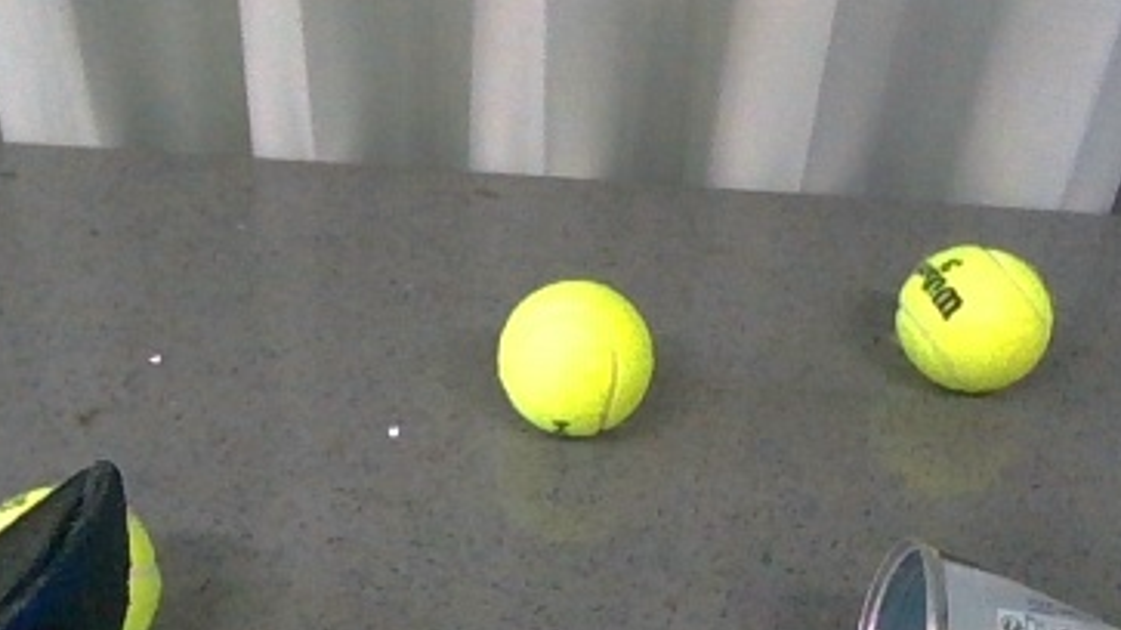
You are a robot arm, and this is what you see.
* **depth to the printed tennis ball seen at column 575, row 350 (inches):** 20.4
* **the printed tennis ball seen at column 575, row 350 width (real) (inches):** 2.6
